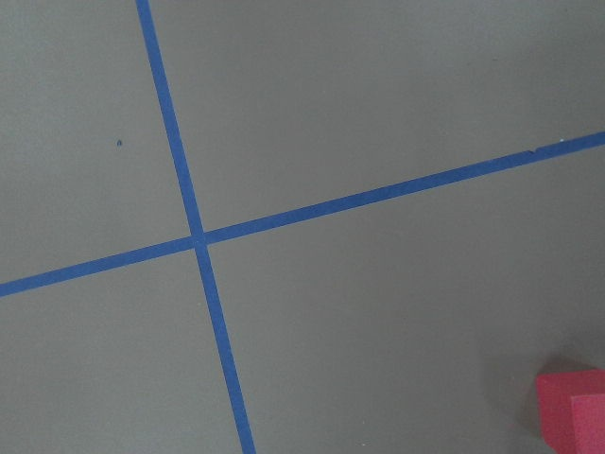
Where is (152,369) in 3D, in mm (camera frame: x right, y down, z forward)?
(-119, 112, 349)

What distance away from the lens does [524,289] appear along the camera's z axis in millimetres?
338

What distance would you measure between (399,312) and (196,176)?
193 mm

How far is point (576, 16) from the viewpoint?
0.339 metres

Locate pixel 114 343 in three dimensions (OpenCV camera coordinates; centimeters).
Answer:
(-15.0, 9.2, 35.0)

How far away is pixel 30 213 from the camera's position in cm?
35.5

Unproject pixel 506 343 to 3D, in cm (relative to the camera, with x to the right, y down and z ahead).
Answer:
(15.7, 8.8, 33.8)

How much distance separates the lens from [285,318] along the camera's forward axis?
13.59 inches

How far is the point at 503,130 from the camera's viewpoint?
340 mm

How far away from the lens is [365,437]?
1.119 feet

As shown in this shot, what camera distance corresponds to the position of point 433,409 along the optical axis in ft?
1.113

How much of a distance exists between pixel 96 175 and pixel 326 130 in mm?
188

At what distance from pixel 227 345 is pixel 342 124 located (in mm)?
197

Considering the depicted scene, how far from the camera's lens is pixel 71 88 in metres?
0.355

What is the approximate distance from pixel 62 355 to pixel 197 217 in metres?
0.155

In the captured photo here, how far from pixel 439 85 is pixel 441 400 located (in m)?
0.245

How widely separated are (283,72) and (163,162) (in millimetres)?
119

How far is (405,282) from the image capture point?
34.2cm
